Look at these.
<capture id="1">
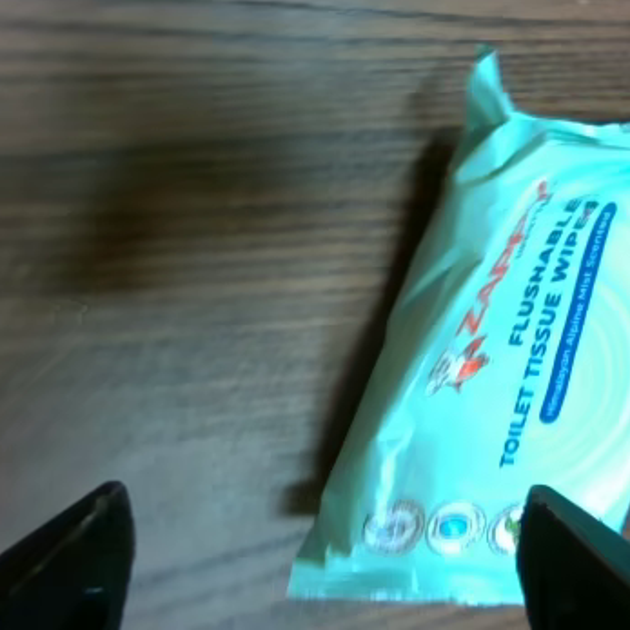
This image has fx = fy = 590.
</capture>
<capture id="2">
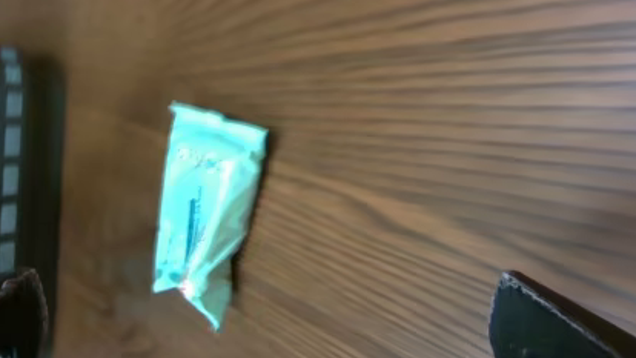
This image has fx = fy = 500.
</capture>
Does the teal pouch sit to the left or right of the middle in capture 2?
left

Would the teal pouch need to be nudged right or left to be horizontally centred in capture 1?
left

